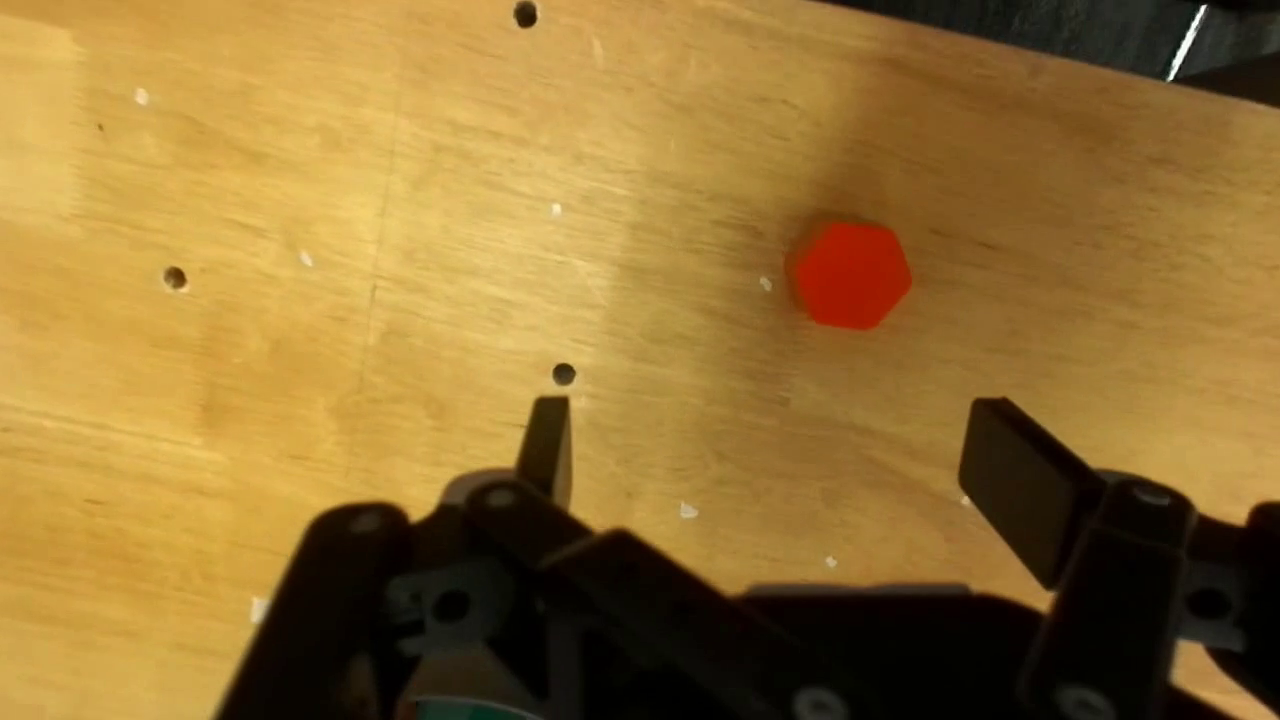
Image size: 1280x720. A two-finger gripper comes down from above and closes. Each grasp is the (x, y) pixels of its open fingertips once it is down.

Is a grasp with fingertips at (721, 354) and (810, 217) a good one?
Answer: No

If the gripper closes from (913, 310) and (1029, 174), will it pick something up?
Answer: No

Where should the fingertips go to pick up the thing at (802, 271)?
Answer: [[794, 338], [886, 197]]

